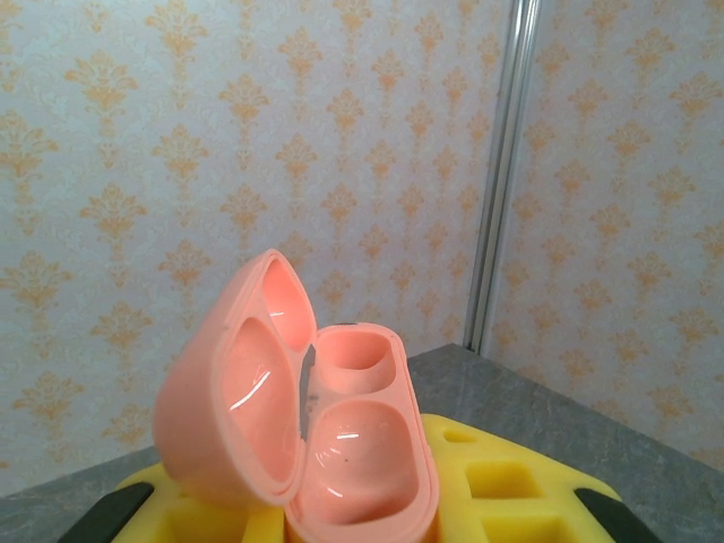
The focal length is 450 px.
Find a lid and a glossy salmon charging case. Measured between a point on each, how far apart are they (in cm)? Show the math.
Lid: pixel (227, 438), depth: about 5.3 cm
Glossy salmon charging case: pixel (355, 483), depth: about 6.8 cm
Offset across the image: about 2.0 cm
Depth offset = 6.8 - 5.3 = 1.5 cm
Distance = sqrt(offset across the image^2 + depth offset^2) = sqrt(2.0^2 + 1.5^2) = 2.5 cm
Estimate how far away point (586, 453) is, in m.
0.580
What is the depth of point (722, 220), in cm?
58.0
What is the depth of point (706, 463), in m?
0.628
